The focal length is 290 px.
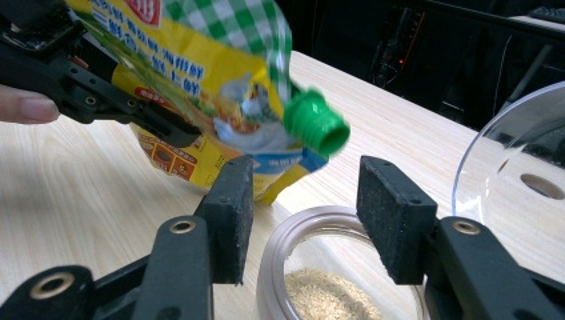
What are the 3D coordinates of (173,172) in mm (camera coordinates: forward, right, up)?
(247, -92, -11)

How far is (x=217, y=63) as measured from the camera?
0.132 metres

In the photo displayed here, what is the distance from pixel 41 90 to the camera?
16.2 cm

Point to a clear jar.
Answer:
(327,294)

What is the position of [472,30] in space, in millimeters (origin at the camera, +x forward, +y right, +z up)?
(1445, 958, 653)

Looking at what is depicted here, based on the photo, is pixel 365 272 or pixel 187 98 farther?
pixel 365 272

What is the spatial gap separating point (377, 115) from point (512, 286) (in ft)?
1.478

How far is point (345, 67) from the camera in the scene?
63.89 inches

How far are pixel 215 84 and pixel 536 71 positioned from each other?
1.699 metres

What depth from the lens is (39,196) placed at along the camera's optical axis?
0.807ft

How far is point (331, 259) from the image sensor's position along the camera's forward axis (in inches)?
9.35

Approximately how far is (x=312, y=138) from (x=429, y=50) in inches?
77.76

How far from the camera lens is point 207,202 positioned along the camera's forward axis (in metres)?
0.072

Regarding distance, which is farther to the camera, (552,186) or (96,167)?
(552,186)

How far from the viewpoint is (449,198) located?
1.073ft

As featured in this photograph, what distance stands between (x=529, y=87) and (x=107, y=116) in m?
1.726

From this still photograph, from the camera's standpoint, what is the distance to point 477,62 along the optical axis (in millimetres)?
1673

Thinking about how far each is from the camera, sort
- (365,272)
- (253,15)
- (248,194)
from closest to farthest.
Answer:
1. (248,194)
2. (253,15)
3. (365,272)
